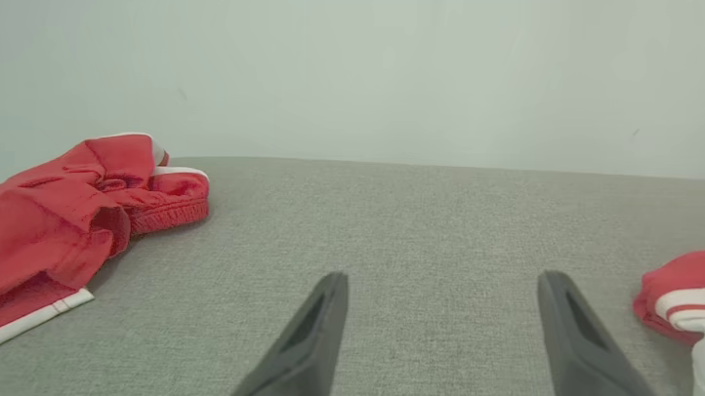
In three-dimensional space, how far apart are the spot at pixel (181, 253) and the spot at pixel (580, 91)? A rough figure will do.
Answer:
0.51 m
In three-dimensional space, how far apart are the spot at pixel (448, 340) and the spot at pixel (598, 259)? A rough figure will do.
Answer:
0.13 m
In three-dimensional space, how far apart are the spot at pixel (105, 92) and the spot at pixel (86, 127)? A rough figure will do.
Answer:
0.07 m
what is distance of the spot at pixel (86, 127) to the camera
A rough figure will do.
Answer:
0.75 m
Which sits in front relative to the camera, the spot at pixel (598, 259) or the spot at pixel (448, 340)?
Answer:
the spot at pixel (448, 340)
